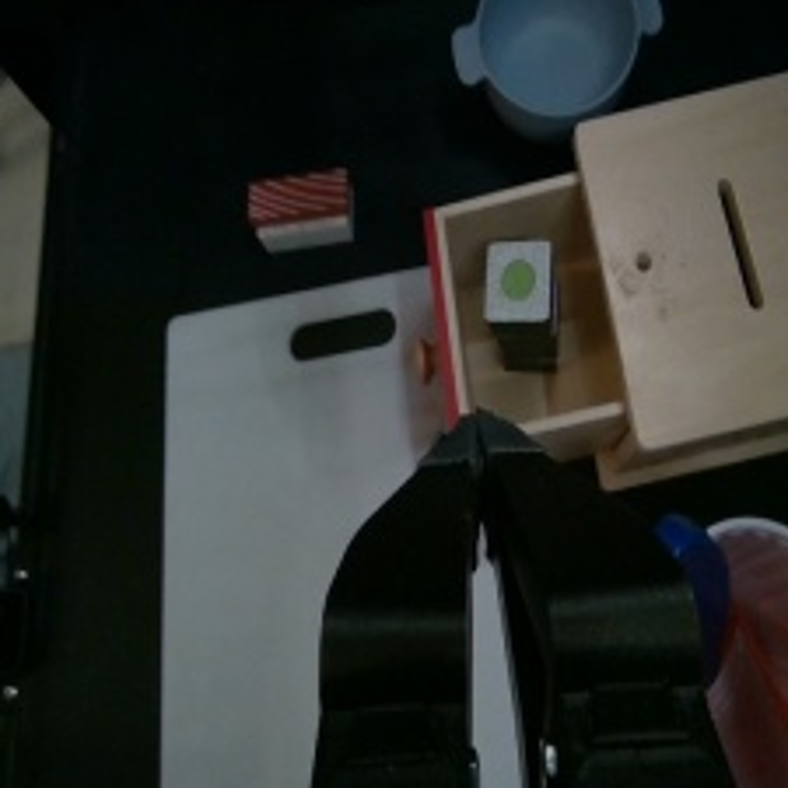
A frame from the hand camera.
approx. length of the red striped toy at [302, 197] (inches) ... 3.2
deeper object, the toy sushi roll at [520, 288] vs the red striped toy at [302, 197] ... red striped toy
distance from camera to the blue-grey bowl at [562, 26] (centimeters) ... 48.2
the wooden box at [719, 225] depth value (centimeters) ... 31.6
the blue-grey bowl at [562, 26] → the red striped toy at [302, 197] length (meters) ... 0.255
